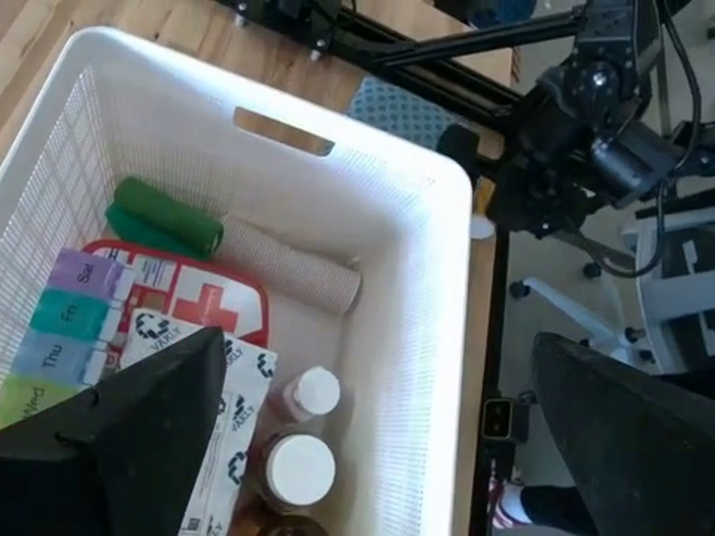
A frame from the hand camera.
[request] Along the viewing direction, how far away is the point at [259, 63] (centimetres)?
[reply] 61.3 cm.
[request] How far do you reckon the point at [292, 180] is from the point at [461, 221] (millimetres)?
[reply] 154 mm.
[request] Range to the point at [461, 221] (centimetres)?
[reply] 37.1 cm.
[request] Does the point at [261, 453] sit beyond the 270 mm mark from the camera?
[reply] Yes.
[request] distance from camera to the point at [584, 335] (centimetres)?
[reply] 173.3 cm.
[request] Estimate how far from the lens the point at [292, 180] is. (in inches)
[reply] 16.9 in.
